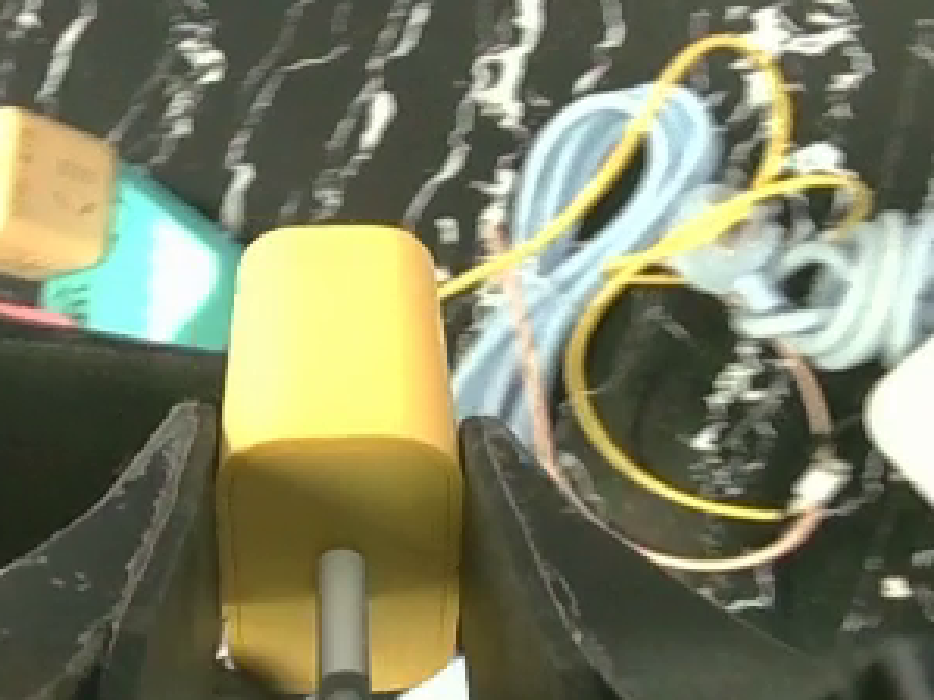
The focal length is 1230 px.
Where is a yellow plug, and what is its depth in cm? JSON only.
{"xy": [335, 401], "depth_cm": 13.3}
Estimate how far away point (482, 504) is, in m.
0.115
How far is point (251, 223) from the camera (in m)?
0.546
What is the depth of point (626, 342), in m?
0.448
